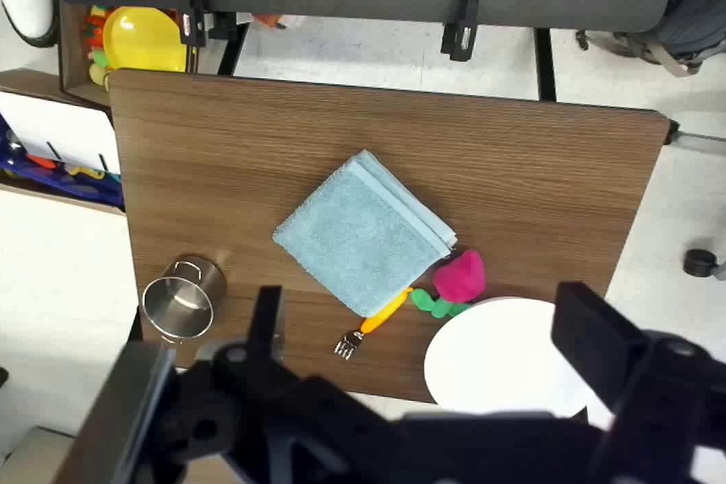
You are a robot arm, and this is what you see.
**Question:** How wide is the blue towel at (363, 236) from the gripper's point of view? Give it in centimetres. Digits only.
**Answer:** 16.8

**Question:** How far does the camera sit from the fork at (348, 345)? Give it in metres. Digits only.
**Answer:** 0.723

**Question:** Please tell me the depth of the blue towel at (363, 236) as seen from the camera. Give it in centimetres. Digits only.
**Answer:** 61.6

